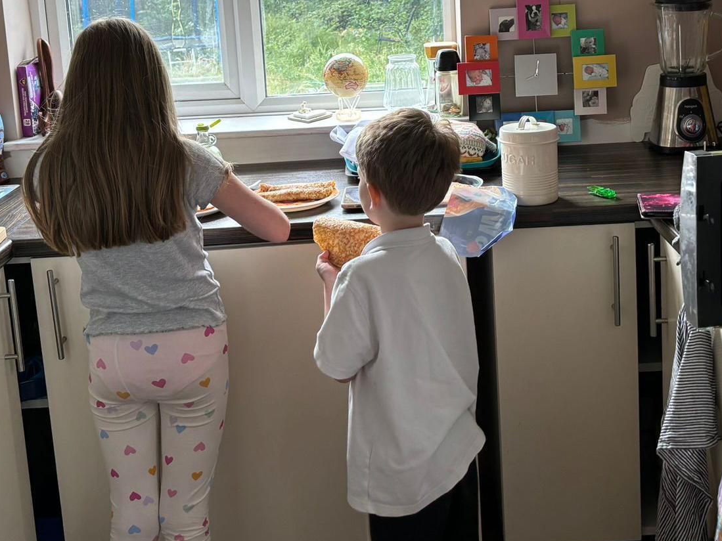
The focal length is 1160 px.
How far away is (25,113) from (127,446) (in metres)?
1.08

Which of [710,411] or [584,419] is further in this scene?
[584,419]

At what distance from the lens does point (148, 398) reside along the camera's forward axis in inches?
82.6

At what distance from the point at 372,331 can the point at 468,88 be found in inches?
43.9

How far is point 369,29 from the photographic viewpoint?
301cm

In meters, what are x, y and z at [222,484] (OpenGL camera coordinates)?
(-0.29, -0.44, -2.41)

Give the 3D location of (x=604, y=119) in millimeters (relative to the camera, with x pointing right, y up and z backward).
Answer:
(602, 374, -2835)

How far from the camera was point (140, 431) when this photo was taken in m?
2.13

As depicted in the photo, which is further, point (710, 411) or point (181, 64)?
point (181, 64)

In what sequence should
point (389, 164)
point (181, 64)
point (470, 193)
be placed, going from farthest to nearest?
1. point (181, 64)
2. point (470, 193)
3. point (389, 164)

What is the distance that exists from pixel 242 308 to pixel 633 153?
40.2 inches

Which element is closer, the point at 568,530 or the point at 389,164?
the point at 389,164

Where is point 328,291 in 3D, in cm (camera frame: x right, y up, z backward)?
(-6, -4, -205)

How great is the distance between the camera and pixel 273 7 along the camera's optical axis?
300 centimetres

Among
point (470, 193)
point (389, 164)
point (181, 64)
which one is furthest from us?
point (181, 64)

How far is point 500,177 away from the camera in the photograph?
2.51 metres

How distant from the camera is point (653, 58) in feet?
9.11

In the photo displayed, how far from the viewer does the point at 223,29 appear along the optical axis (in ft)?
9.87

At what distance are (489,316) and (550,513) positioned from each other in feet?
1.41

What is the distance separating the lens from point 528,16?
2745 millimetres

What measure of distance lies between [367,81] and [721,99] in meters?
0.88

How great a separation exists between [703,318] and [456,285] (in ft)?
1.47

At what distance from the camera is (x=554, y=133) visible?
88.9 inches
